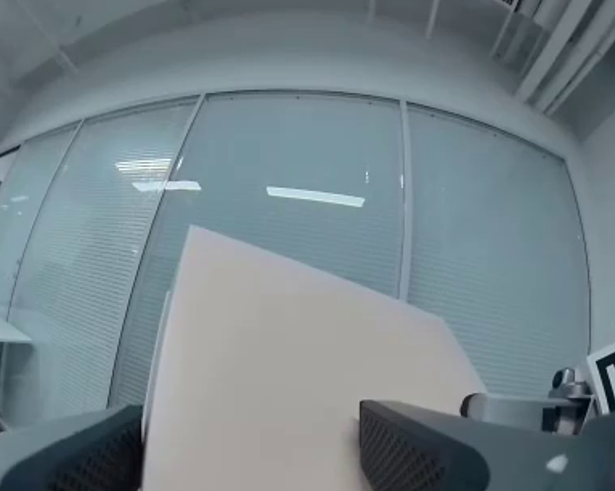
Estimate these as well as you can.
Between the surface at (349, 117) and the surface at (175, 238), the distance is 1025 mm.
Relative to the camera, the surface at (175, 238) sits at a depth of 967 mm.
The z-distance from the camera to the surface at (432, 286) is 905 mm.
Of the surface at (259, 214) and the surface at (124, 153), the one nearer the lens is the surface at (259, 214).
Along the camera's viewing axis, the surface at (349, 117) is 1210 mm out.
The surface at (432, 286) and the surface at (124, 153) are 1737 mm apart.
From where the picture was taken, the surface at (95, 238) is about 980 mm away.
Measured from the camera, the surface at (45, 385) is 678 mm away.
